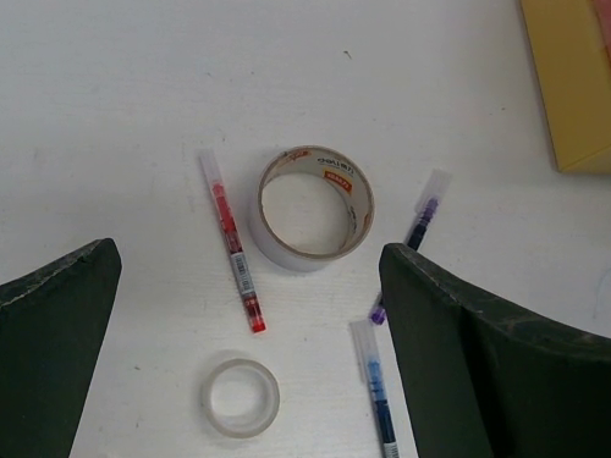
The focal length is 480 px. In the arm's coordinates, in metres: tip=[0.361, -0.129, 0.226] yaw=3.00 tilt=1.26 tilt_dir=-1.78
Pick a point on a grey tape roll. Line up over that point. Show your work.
Grey tape roll: pixel (313, 207)
Spot straight below the gripper: (206, 324)
Offset right in the picture: about 0.079 m
Offset up in the picture: about 0.091 m
Picture right, in the arm's axes = (cos(yaw), sin(yaw)) = (cos(3.00), sin(3.00)) = (-0.990, 0.141)
Picture up, in the arm's axes = (-sin(yaw), cos(yaw)) = (-0.141, -0.990)
Move = offset right * picture right + offset up * picture up = 0.079 * (-0.990, 0.141) + 0.091 * (-0.141, -0.990) = (-0.091, -0.079) m
Target = tip + move = (0.361, -0.129) + (-0.091, -0.079) = (0.270, -0.208) m
Length of the move = sqrt((-0.091)^2 + (-0.079)^2) = 0.121 m
Lined up before the move (within 0.02 m)? 0.121 >= 0.02, so no
